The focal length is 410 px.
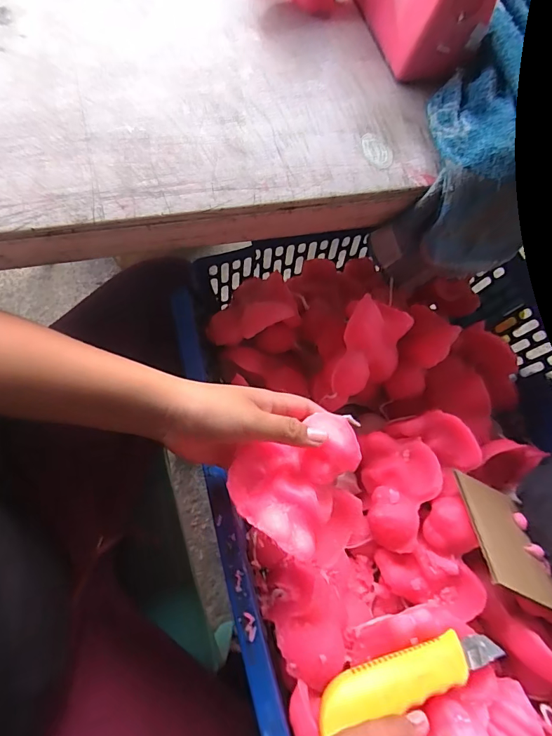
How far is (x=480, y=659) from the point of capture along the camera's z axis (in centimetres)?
37.8

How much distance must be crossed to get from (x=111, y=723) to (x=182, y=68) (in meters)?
0.577

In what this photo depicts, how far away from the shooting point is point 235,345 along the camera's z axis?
484 mm

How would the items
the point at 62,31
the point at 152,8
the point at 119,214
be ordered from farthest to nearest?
the point at 152,8 → the point at 62,31 → the point at 119,214

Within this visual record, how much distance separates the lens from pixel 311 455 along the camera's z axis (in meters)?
0.318

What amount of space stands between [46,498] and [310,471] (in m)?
0.237

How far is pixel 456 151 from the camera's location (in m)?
0.357

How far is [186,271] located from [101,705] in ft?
1.303

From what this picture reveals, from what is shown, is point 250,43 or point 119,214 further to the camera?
point 250,43

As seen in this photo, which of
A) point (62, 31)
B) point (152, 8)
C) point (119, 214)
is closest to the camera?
point (119, 214)

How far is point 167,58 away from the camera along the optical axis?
13.93 inches

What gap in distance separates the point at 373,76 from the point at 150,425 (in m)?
0.407

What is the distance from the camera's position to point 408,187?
35.8 cm

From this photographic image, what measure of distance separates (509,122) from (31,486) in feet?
1.742

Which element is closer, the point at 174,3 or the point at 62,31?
the point at 62,31

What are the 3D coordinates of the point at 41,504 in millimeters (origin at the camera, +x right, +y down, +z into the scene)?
(-208, 117, 356)

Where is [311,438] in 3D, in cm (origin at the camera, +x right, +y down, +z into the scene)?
(2.3, 4.7, 30.9)

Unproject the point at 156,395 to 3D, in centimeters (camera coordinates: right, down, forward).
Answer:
(-9.0, 1.8, 30.0)

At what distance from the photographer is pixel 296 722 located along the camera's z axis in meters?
0.342

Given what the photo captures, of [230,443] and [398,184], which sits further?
[398,184]

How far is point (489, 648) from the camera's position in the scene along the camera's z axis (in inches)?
15.03

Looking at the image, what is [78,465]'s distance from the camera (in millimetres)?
398

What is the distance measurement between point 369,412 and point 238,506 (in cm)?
25.3
